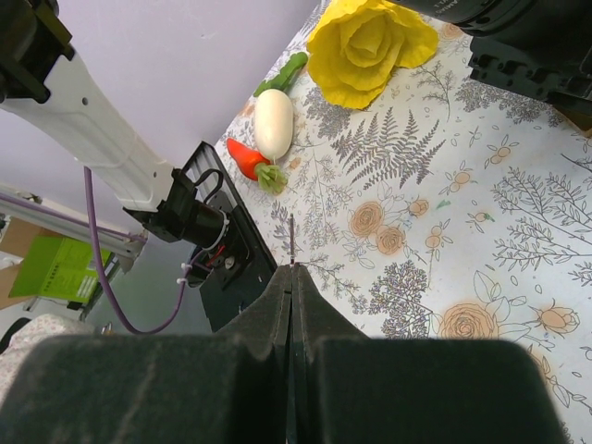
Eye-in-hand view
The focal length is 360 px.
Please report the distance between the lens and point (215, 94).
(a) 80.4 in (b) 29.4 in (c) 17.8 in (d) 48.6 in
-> b
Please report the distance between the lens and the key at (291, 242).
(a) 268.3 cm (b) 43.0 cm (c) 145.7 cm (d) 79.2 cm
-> b
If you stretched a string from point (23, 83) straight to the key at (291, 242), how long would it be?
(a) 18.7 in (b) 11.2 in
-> b
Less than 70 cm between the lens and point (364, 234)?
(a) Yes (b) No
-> a
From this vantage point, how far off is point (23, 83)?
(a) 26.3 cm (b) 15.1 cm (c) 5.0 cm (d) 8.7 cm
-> a
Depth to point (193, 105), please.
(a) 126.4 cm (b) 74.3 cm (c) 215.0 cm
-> b
